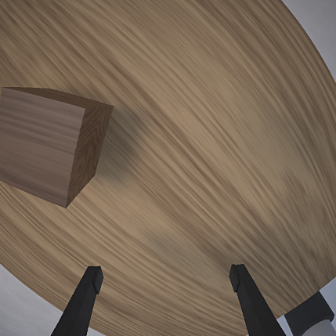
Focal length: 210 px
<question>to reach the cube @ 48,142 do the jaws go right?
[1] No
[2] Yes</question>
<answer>[1]</answer>
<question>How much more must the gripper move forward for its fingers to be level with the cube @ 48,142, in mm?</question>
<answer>5 mm.</answer>
